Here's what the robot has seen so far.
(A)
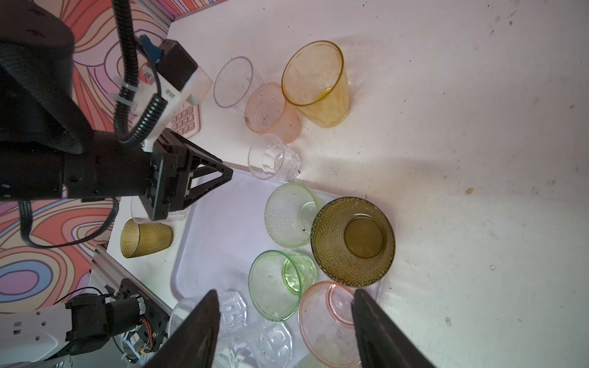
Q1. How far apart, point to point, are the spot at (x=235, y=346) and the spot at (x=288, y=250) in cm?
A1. ~17.1 cm

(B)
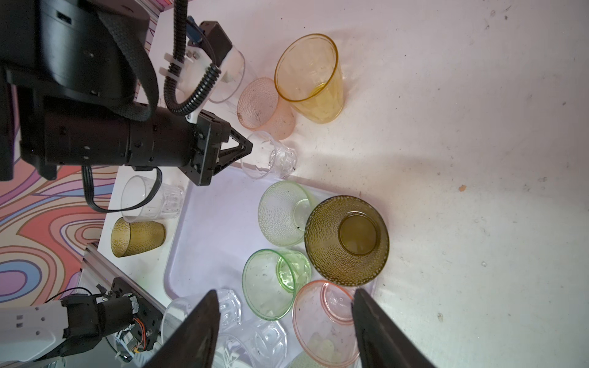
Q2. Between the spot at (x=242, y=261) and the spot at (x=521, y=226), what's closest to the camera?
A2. the spot at (x=521, y=226)

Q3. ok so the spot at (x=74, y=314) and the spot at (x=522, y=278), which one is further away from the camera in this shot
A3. the spot at (x=74, y=314)

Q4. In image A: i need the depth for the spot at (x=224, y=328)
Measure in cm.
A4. ~35.7 cm

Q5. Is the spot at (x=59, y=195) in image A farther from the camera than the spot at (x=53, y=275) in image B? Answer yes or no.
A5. no

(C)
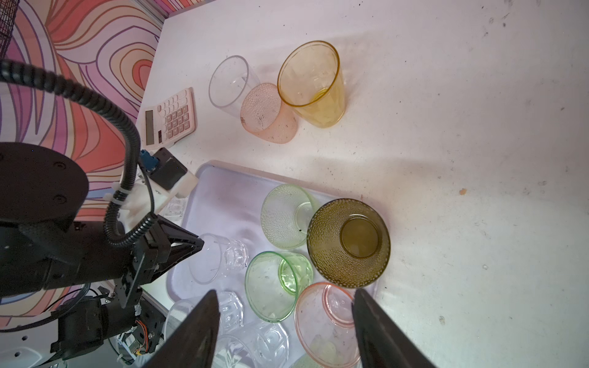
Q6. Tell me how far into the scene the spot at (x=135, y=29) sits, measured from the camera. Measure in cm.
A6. ~64.2 cm

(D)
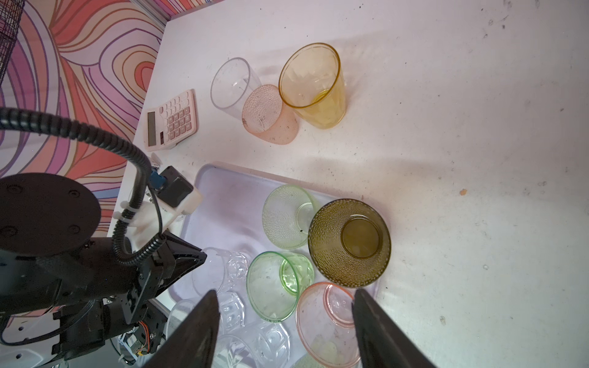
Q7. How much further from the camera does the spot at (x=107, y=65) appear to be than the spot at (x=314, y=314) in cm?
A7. ~36.4 cm

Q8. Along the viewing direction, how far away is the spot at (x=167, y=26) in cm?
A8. ~66.3 cm

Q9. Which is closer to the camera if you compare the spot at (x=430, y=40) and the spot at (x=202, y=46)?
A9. the spot at (x=430, y=40)

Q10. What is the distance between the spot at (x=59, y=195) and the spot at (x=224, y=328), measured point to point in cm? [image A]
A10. ~31.0 cm

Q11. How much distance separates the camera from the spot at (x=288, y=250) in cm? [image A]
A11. ~32.5 cm

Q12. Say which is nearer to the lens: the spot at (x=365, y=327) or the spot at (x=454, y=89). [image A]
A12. the spot at (x=365, y=327)

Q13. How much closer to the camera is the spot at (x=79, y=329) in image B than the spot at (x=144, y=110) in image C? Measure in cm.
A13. 18.8 cm

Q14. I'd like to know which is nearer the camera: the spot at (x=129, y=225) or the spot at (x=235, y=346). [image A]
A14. the spot at (x=235, y=346)

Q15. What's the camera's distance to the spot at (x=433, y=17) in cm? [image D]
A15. ~28.6 cm

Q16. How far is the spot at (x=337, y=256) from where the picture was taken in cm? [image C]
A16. ~24.7 cm

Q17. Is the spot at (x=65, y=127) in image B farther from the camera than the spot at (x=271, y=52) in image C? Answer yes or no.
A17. no

